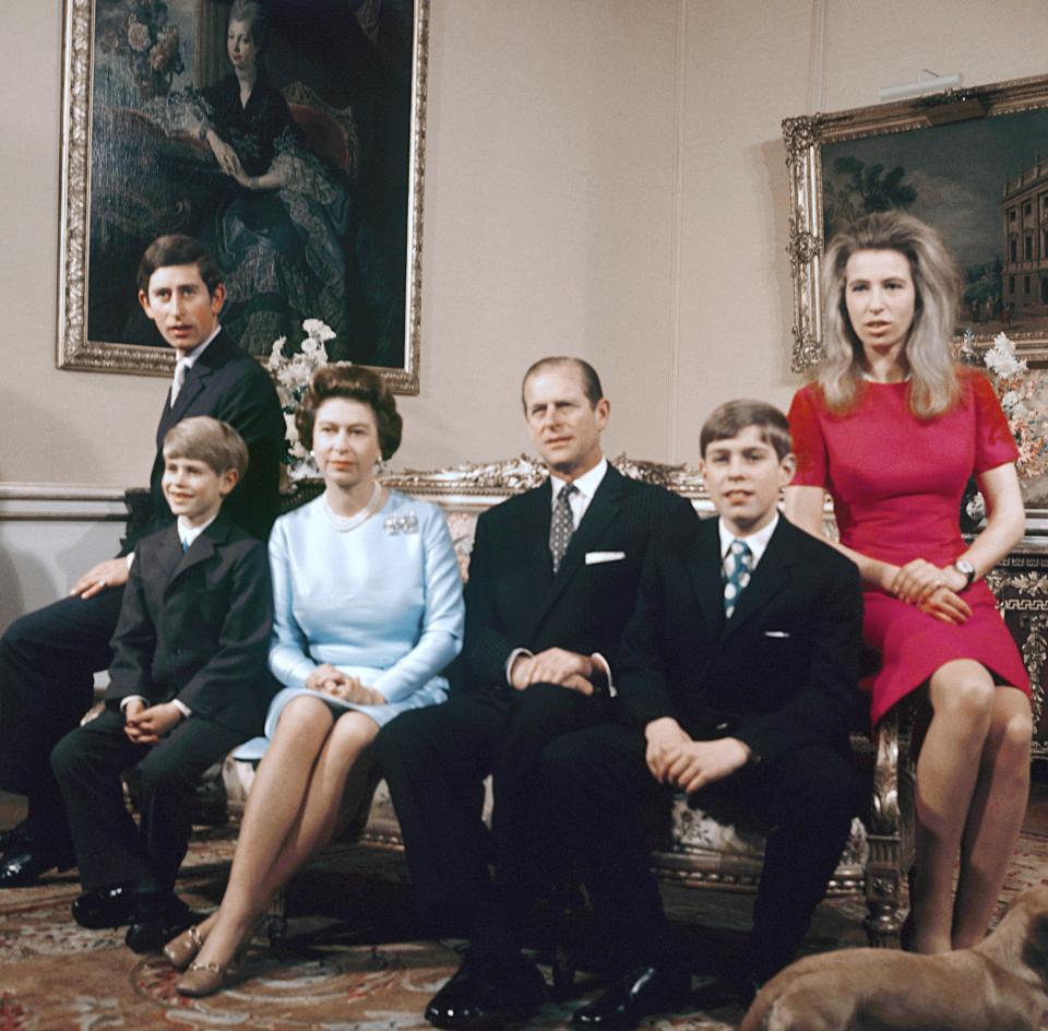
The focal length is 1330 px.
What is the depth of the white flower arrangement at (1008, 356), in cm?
500.0
